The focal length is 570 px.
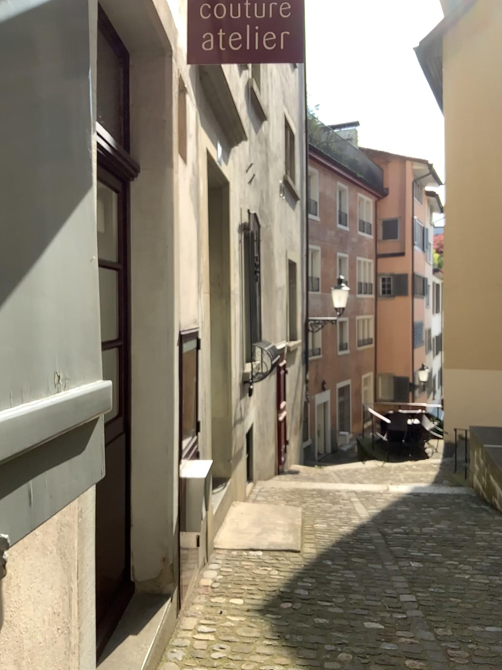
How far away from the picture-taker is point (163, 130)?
2.85m

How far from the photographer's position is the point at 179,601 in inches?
121

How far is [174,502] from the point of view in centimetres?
297

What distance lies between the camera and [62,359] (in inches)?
45.9

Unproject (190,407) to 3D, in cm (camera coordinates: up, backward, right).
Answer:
(-46, -359, -38)

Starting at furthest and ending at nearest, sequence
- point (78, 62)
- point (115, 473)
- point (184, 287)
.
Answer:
1. point (184, 287)
2. point (115, 473)
3. point (78, 62)

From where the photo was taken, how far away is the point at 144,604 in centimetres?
278

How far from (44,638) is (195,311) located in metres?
2.16

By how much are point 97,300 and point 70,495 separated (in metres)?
0.45

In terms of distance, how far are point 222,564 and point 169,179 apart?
254cm

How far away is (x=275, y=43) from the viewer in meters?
2.19

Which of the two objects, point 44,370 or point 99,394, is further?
point 99,394

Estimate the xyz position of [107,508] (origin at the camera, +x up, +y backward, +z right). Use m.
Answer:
(-0.84, -2.75, -0.69)

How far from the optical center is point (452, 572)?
3821 mm

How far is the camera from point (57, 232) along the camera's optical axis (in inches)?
45.4

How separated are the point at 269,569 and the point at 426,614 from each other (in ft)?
3.39

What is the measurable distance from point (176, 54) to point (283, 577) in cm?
310

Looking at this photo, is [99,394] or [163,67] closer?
[99,394]

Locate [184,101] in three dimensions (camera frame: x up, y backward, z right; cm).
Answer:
(131, -319, -37)

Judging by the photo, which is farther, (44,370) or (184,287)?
(184,287)

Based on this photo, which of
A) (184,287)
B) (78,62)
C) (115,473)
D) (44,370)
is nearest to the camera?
(44,370)

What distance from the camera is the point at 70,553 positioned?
148 centimetres

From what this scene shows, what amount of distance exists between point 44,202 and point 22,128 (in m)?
0.14
